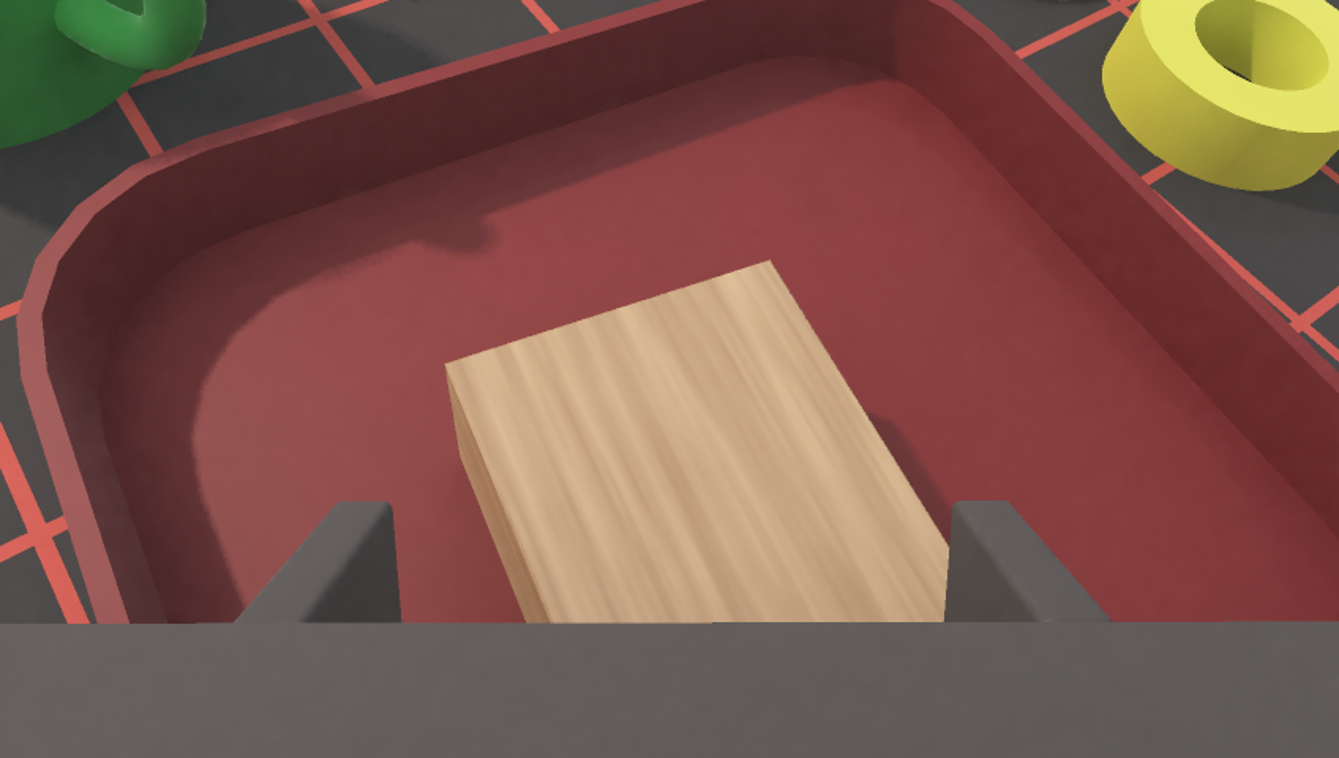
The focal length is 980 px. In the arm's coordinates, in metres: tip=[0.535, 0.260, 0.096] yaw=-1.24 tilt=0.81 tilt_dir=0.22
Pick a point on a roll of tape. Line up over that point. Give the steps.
Roll of tape: at (1221, 106)
Where the gripper would land if lowered straight down: (664, 617)
Error right in the picture ≈ 0.126 m
Error up in the picture ≈ 0.124 m
Picture right, in the arm's axes = (cos(yaw), sin(yaw)) = (cos(-1.24), sin(-1.24)) = (0.325, -0.946)
Picture up, in the arm's axes = (-sin(yaw), cos(yaw)) = (0.946, 0.325)
Move = error right × picture right + error up × picture up = 0.126 × (0.325, -0.946) + 0.124 × (0.946, 0.325) = (0.158, -0.079) m
New position = tip + move = (0.535, 0.260) + (0.158, -0.079) = (0.693, 0.181) m
Length of the move = √(0.158² + (-0.079)²) = 0.177 m
Lined up before the move (within 0.02 m)? 0.177 ≥ 0.02, so no
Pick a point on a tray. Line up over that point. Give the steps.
Tray: at (627, 179)
Where the gripper would land if lowered straight down: (664, 617)
Error right in the picture ≈ -0.004 m
Error up in the picture ≈ 0.105 m
Picture right, in the arm's axes = (cos(yaw), sin(yaw)) = (cos(-1.24), sin(-1.24)) = (0.325, -0.946)
Picture up, in the arm's axes = (-sin(yaw), cos(yaw)) = (0.946, 0.325)
Move = error right × picture right + error up × picture up = -0.004 × (0.325, -0.946) + 0.105 × (0.946, 0.325) = (0.098, 0.038) m
New position = tip + move = (0.535, 0.260) + (0.098, 0.038) = (0.633, 0.298) m
Length of the move = √(0.098² + 0.038²) = 0.105 m
Lined up before the move (within 0.02 m)? 0.105 ≥ 0.02, so no
